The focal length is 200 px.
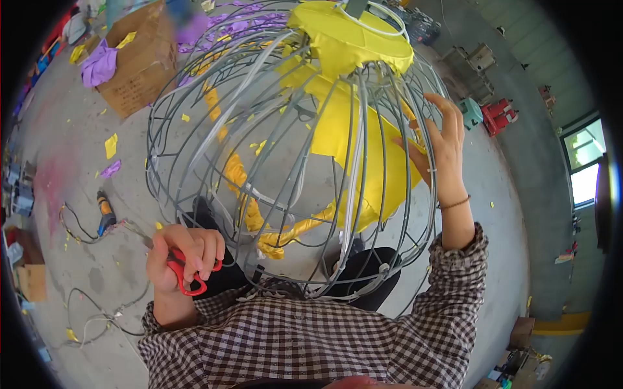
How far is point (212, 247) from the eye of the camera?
0.203 m

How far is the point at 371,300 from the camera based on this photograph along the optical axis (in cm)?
49.7

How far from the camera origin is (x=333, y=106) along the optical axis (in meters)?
0.292

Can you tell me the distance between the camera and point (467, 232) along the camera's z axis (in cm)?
24.1

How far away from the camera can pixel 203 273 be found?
7.61 inches

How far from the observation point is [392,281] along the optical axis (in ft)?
1.688
